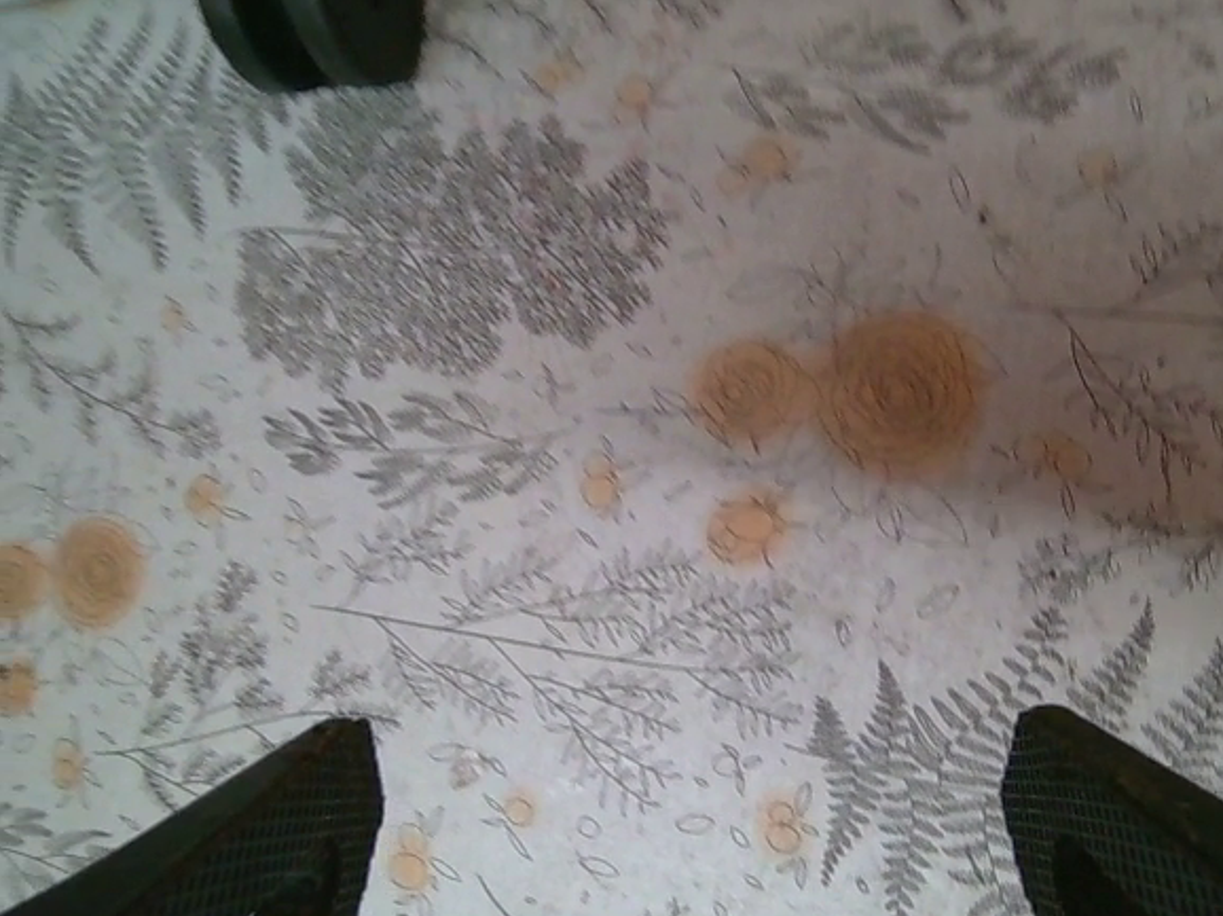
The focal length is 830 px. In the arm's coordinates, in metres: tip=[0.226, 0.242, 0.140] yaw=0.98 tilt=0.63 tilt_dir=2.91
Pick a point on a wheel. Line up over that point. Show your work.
Wheel: pixel (314, 15)
Going straight down, the gripper lands at: (814, 650)
Error right in the picture ≈ -0.125 m
Error up in the picture ≈ 0.176 m
Picture right, in the arm's axes = (cos(yaw), sin(yaw)) = (cos(0.98), sin(0.98)) = (0.557, 0.830)
Picture up, in the arm's axes = (-sin(yaw), cos(yaw)) = (-0.830, 0.557)
Move = error right × picture right + error up × picture up = -0.125 × (0.557, 0.830) + 0.176 × (-0.830, 0.557) = (-0.216, -0.006) m
Goal = tip + move = (0.226, 0.242) + (-0.216, -0.006) = (0.010, 0.236) m
Length of the move = √((-0.216)² + (-0.006)²) = 0.216 m
Already lined up (within 0.02 m)? 0.216 ≥ 0.02, so no
